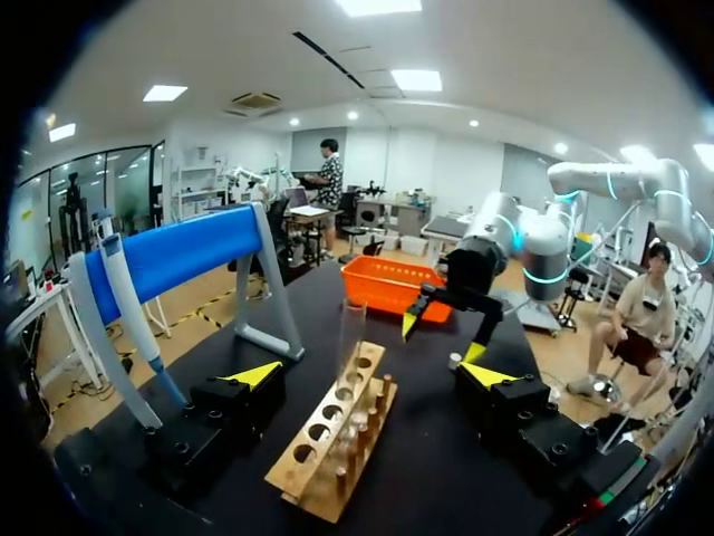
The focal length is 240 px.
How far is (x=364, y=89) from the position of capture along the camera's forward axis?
110.26 inches

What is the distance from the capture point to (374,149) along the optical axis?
16.436 feet

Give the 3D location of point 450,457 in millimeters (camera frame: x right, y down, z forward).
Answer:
(110, 241, 242)

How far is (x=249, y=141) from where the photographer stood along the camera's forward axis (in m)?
4.288

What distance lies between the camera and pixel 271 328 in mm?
480

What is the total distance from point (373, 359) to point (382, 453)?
13.6 cm

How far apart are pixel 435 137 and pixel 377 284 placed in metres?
5.079

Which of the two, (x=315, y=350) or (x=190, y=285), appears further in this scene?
(x=190, y=285)

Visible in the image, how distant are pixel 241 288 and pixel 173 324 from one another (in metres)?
1.832

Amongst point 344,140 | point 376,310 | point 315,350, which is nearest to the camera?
point 315,350

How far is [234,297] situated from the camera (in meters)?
2.047

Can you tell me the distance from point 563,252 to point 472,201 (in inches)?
195.78

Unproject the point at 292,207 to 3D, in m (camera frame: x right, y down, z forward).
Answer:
(-0.763, -0.728, 2.212)

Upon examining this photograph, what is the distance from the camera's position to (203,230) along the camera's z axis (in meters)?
0.234

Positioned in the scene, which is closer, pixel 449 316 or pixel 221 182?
pixel 449 316

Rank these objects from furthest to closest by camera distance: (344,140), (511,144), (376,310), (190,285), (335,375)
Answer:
(344,140), (511,144), (190,285), (376,310), (335,375)

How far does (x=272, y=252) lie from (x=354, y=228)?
257.1cm

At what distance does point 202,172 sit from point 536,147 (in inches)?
268.09

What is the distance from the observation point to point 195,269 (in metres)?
0.224

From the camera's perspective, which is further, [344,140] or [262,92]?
[344,140]

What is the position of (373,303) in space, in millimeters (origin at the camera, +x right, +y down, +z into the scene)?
(10, 59, 599)

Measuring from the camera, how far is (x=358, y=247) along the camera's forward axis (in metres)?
3.902

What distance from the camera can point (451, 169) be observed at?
177.18 inches
